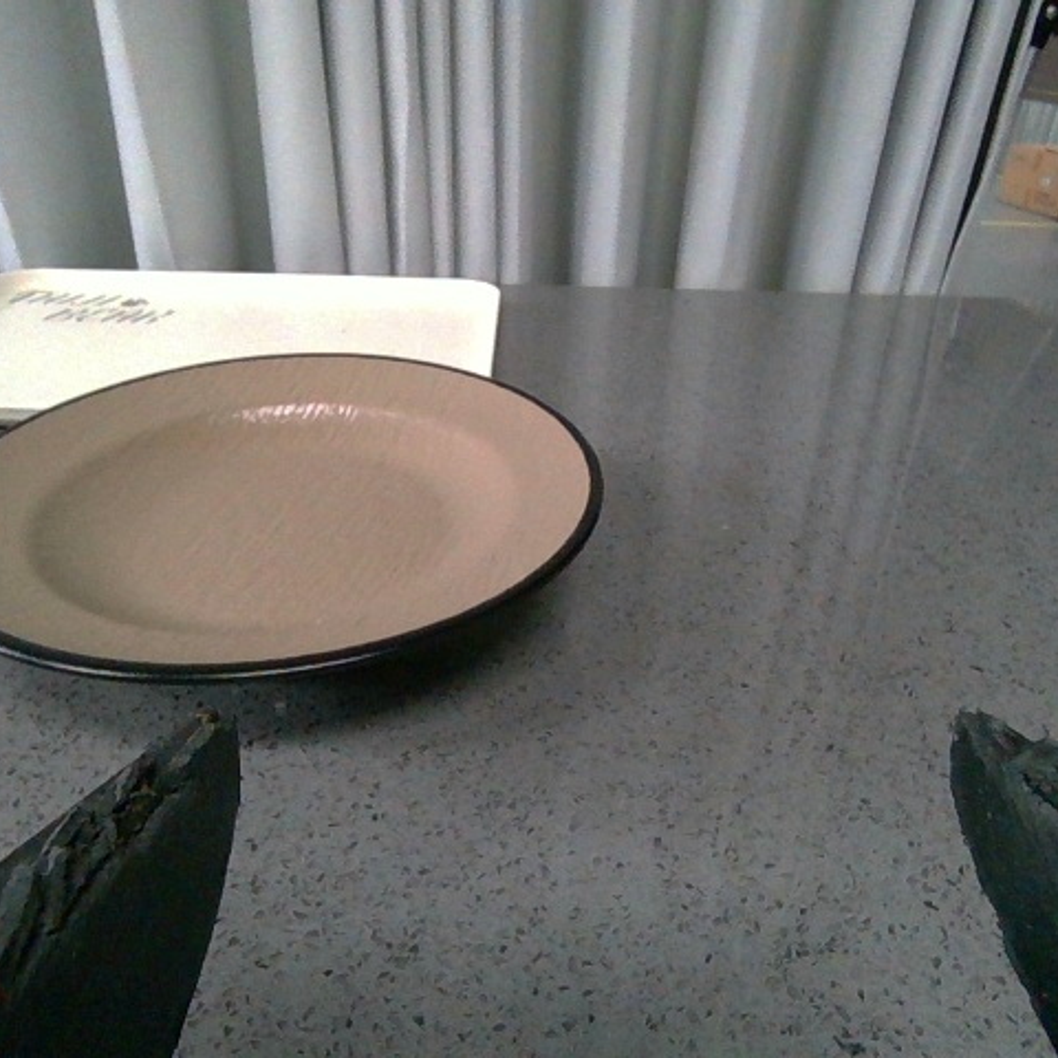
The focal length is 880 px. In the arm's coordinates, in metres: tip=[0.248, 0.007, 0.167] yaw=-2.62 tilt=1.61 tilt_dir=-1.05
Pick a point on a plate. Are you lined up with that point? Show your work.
Plate: pixel (267, 516)
Going straight down, the gripper lands: below the image
Error right in the image ≈ -0.100 m
Error up in the image ≈ 0.223 m
Image right, in the arm's axes = (cos(yaw), sin(yaw)) = (cos(-2.62), sin(-2.62)) = (-0.867, -0.498)
Image up, in the arm's axes = (-sin(yaw), cos(yaw)) = (0.498, -0.867)
Move = error right × image right + error up × image up = -0.100 × (-0.867, -0.498) + 0.223 × (0.498, -0.867) = (0.198, -0.144) m
Goal = tip + move = (0.248, 0.007) + (0.198, -0.144) = (0.446, -0.137) m
Length of the move = √(0.198² + (-0.144)²) = 0.245 m
Lined up (within 0.02 m)? 0.245 ≥ 0.02, so no
